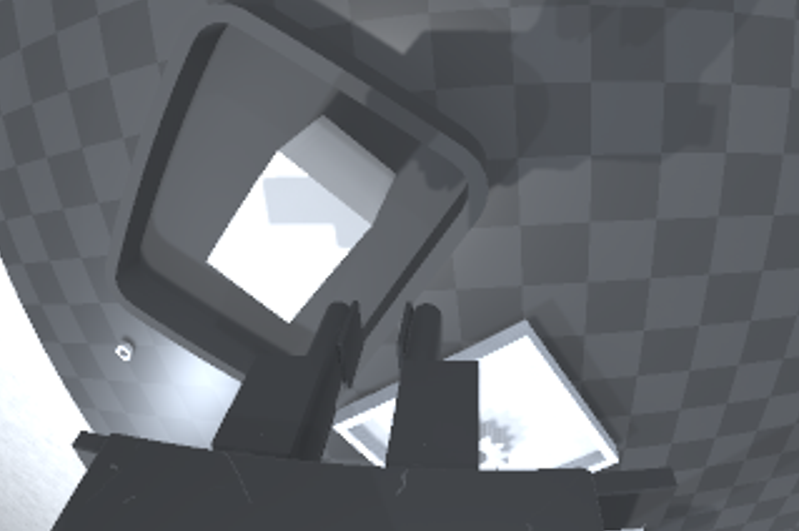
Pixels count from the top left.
Is the point at <499, 196> less than 20 centimetres away from the gripper tips or not? Reply YES or NO.
YES
Quick one: gripper-relative move to the tray at <224, 154>, all three components (cm)?
Left: 8.2 centimetres / up: 3.4 centimetres / forward: 7.5 centimetres
what in-plane offset gets the end effector aligned with the block in the wrist cam view
[cm]
Left: 3.0 centimetres / up: 2.5 centimetres
